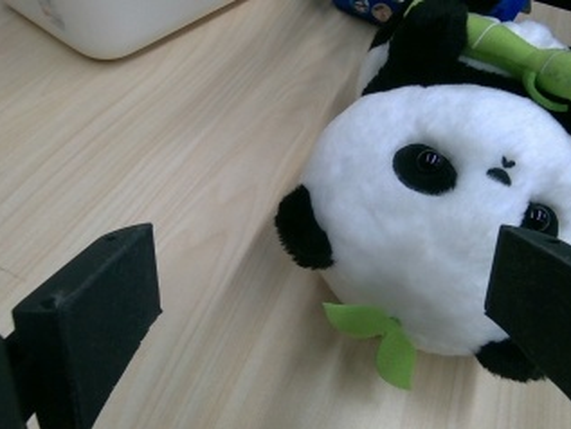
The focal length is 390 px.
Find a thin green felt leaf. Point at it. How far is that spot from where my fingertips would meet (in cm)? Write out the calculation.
Where the fingertips would meet: at (323, 238), depth: about 11.2 cm
Thin green felt leaf: at (395, 355), depth: about 17.3 cm
Ahead = object depth - fingertip depth = 17.3 - 11.2 = 6.1 cm
Right of the fingertips: about 3.8 cm
Down from the fingertips: about 5.6 cm
Straight-line distance = sqrt(ahead^2 + right^2 + down^2) = sqrt(6.1^2 + 3.8^2 + 5.6^2) = 9.1 cm
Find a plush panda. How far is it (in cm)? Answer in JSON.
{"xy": [445, 161], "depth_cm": 15.7}
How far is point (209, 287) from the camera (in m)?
0.224
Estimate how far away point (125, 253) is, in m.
0.081
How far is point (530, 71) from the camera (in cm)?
18.0
